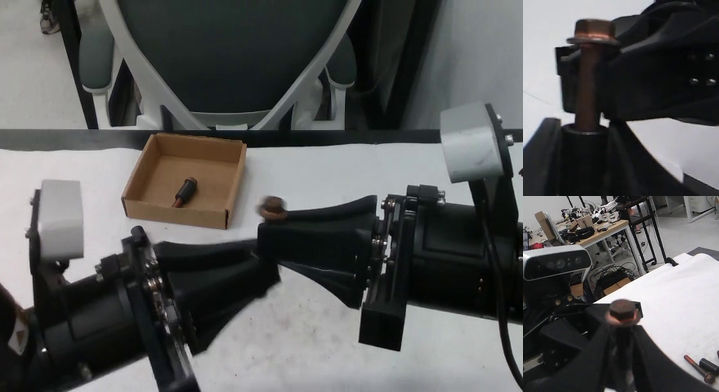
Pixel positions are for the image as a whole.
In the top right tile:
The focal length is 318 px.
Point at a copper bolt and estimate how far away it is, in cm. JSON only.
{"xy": [586, 83], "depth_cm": 11.2}
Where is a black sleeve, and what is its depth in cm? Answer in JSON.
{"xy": [581, 174], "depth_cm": 10.5}
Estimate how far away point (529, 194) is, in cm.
7.0
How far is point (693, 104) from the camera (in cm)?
13.5
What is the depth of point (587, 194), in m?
0.104
